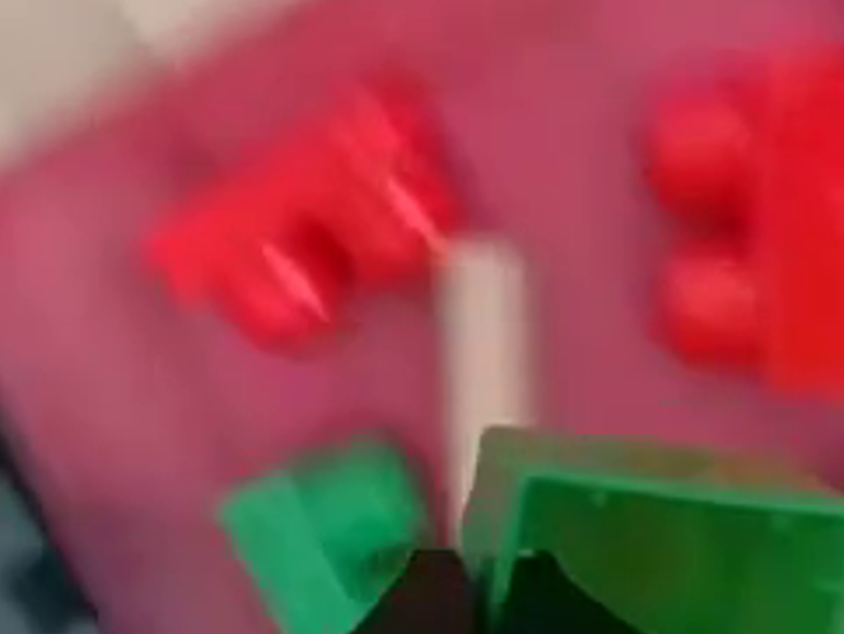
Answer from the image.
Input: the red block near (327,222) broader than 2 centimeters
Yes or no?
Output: yes
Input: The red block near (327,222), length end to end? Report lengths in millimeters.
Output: ~61 millimeters
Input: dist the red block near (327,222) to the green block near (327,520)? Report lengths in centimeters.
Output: ~6.8 centimeters
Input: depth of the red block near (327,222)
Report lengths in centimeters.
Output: ~23.8 centimeters
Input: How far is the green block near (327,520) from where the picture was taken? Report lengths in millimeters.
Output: ~259 millimeters
